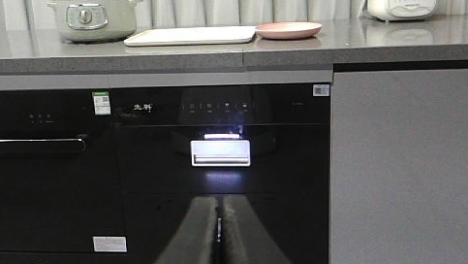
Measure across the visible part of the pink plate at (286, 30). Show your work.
Real size ~ 18.0 cm
Edges: (256, 31), (320, 29)
Size in the image = sqrt((320 - 256)**2 + (31 - 29)**2) = 64 px
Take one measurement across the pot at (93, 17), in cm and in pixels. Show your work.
Real size ~ 23.8 cm
Edges: (56, 19), (134, 15)
Size in the image = sqrt((134 - 56)**2 + (19 - 15)**2) = 78 px
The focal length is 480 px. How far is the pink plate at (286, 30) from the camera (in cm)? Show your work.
Depth = focal length * real size / size in the image = 480 * 18.0 / 64 = 135.0 cm
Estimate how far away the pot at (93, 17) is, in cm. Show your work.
Depth = focal length * real size / size in the image = 480 * 23.8 / 78 = 146.5 cm
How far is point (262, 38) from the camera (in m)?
1.391
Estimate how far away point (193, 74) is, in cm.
125.9
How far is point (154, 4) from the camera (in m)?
1.872
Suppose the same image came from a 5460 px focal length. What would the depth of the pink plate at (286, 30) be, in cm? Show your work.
Depth = focal length * real size / size in the image = 5460 * 18.0 / 64 = 1535.6 cm
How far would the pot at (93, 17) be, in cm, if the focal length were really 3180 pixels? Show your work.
Depth = focal length * real size / size in the image = 3180 * 23.8 / 78 = 970.3 cm
